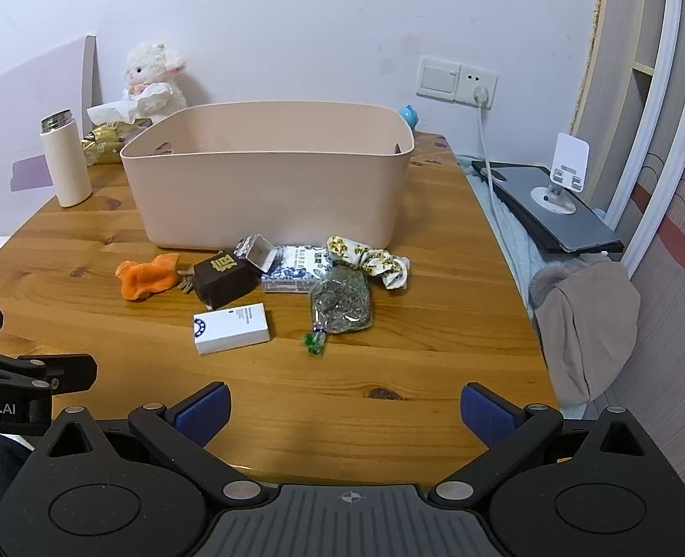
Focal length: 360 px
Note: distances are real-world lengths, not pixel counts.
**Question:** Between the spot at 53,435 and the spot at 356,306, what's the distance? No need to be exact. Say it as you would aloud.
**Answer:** twenty-five centimetres

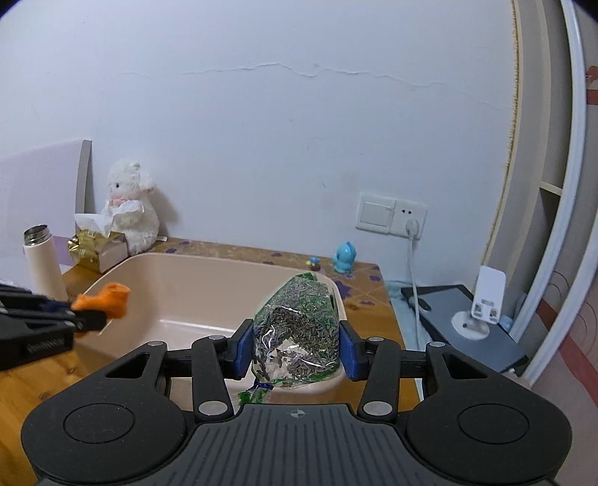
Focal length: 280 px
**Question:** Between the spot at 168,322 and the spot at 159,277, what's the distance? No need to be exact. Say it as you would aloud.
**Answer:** eight centimetres

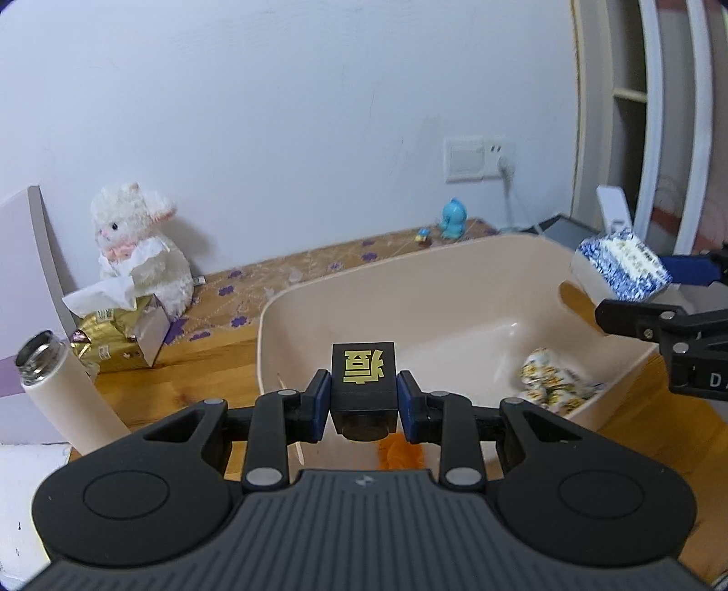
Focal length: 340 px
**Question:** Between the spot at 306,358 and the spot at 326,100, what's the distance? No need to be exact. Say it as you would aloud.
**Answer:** forty-three centimetres

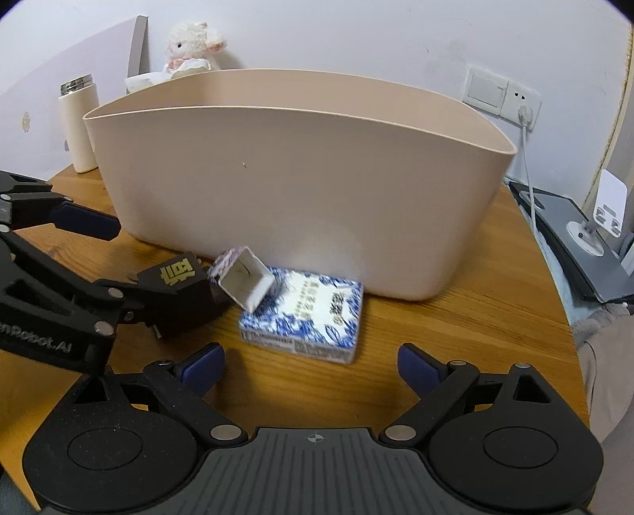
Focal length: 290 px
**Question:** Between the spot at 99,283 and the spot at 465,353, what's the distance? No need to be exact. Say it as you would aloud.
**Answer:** twenty-one centimetres

